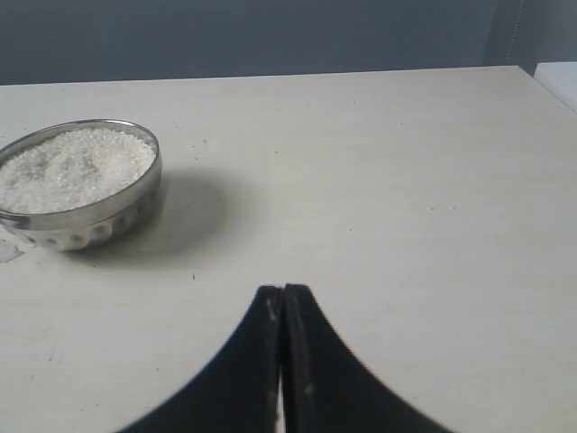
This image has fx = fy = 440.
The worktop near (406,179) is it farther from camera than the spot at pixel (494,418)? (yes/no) yes
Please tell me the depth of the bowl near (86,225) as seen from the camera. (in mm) 322 millimeters
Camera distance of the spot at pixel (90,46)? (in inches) 32.6 inches
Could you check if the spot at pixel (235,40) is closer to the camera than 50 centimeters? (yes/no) no
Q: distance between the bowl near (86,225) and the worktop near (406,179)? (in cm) 29.0 centimeters
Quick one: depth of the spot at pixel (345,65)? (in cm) 90.0 centimeters
